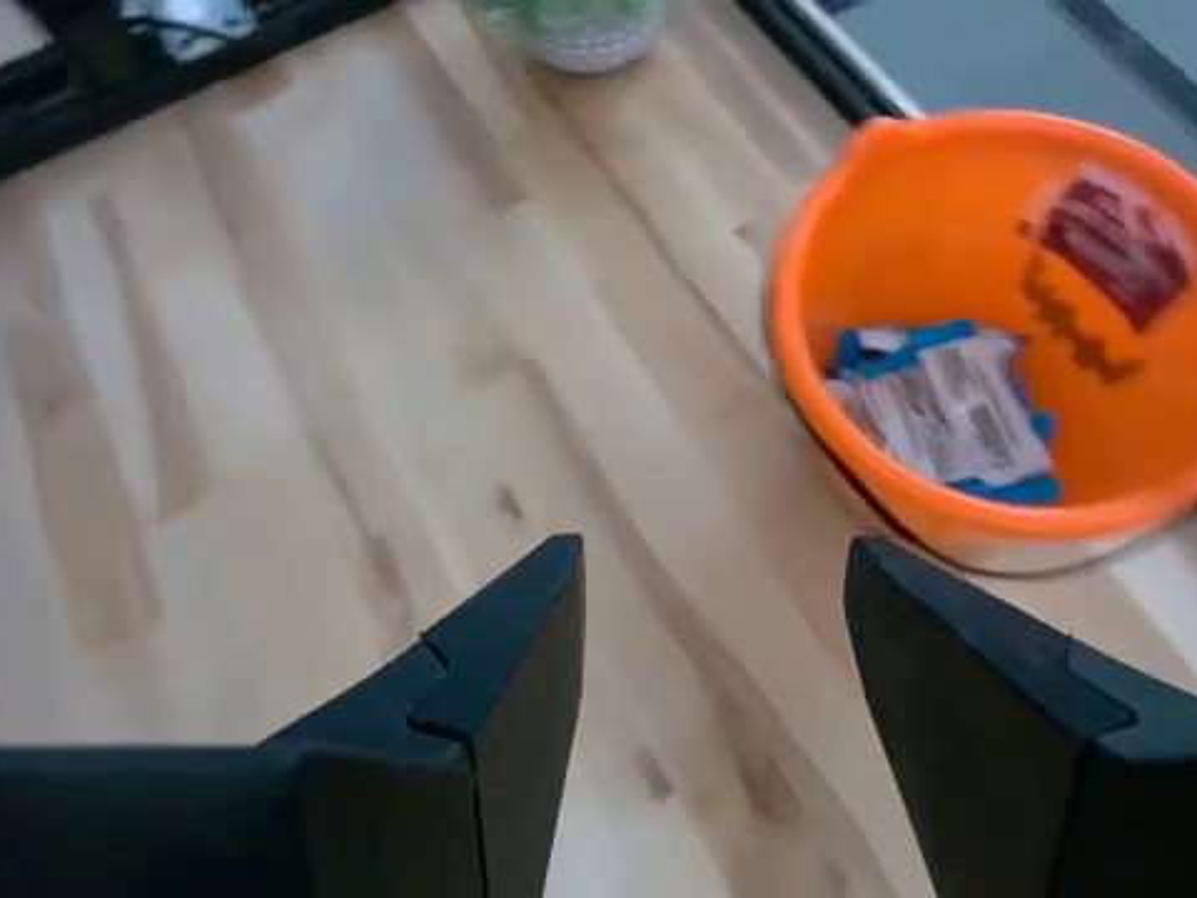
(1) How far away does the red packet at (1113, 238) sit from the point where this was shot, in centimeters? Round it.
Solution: approximately 32 centimeters
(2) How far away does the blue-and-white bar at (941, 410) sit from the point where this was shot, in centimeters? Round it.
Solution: approximately 36 centimeters
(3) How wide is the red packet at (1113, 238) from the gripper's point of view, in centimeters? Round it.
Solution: approximately 4 centimeters
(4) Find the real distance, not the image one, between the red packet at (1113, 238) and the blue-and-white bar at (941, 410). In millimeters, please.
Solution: approximately 95 millimeters
